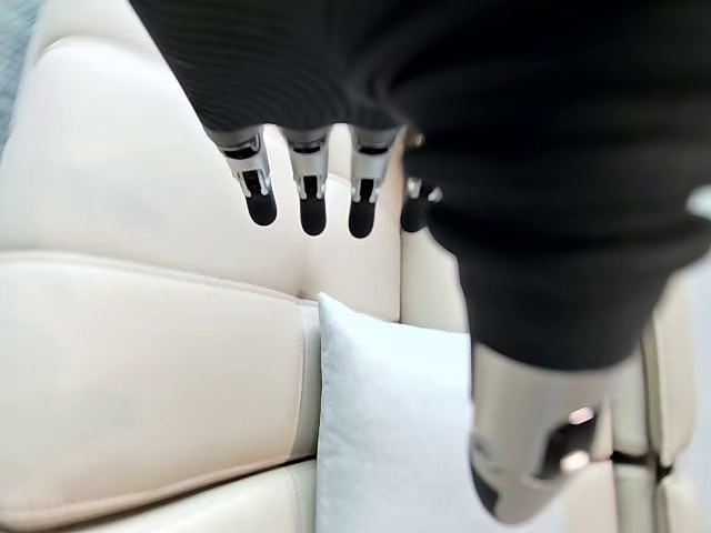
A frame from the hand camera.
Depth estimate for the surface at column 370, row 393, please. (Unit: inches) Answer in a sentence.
Relative to the camera, the surface at column 370, row 393 sits at a depth of 17.3 in.
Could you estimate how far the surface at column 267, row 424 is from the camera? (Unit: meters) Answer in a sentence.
Measured from the camera, the surface at column 267, row 424 is 0.384 m away.
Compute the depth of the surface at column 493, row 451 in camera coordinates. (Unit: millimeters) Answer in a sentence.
The camera sees the surface at column 493, row 451 at a depth of 78 mm.
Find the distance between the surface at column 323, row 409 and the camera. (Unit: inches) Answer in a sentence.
Measured from the camera, the surface at column 323, row 409 is 17.3 in away.
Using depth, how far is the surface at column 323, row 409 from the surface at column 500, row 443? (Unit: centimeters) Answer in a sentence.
A string stretched from the surface at column 323, row 409 to the surface at column 500, row 443 would measure 39.3 cm.
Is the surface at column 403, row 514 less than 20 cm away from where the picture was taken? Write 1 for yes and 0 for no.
0
